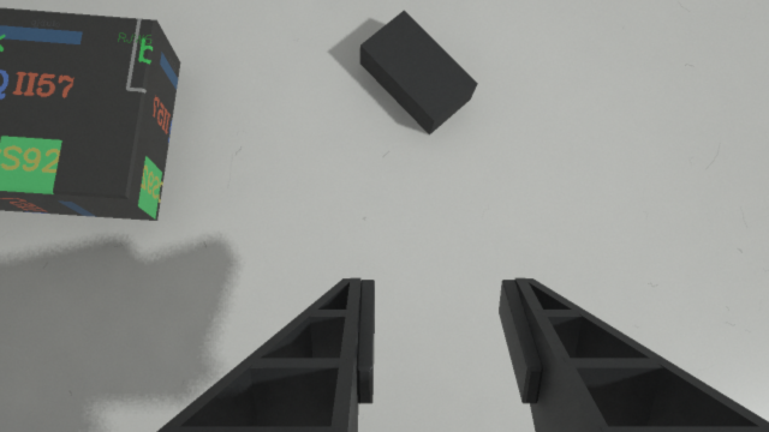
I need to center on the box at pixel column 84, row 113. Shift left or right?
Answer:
Going by the photo, left.
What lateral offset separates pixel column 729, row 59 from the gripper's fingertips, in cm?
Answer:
11.2 cm to the right.
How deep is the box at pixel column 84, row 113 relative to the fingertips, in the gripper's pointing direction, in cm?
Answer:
Approximately 7.1 cm.
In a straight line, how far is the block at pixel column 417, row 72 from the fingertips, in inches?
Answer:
I estimate 4.0 in.
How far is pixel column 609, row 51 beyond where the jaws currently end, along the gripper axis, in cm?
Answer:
12.4 cm forward.
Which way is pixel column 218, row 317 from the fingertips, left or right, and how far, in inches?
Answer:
My estimate is 2.4 in to the left.
